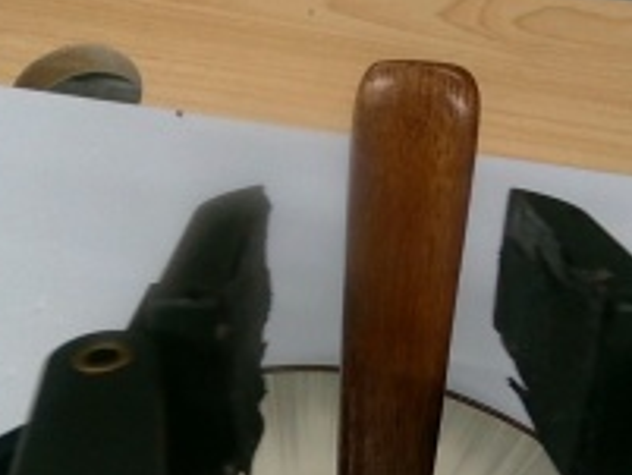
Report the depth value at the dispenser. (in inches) No dispenser visible
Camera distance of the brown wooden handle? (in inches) 3
